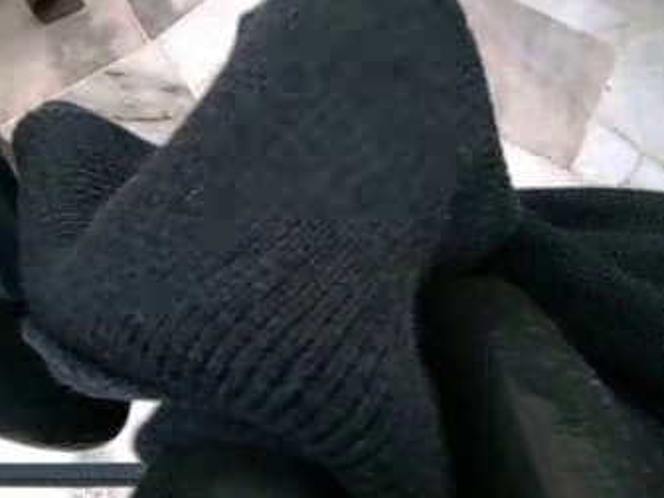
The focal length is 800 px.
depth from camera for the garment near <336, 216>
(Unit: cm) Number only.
6.3
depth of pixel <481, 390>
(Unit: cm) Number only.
6.4
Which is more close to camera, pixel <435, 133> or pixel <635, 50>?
pixel <435, 133>
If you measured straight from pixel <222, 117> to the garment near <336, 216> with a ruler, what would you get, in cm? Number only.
1.2
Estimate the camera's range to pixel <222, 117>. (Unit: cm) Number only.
6.5
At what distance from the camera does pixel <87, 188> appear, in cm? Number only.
7.5
